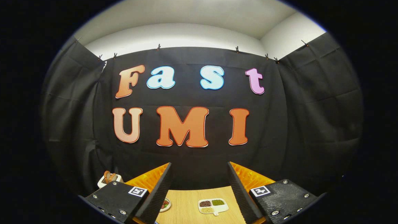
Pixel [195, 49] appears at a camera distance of 83.9cm.
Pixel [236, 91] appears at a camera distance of 78.3cm.
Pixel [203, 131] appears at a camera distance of 72.6cm.
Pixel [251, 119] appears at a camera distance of 75.6cm.
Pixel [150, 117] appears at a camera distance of 73.0cm.
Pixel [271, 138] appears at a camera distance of 73.8cm.
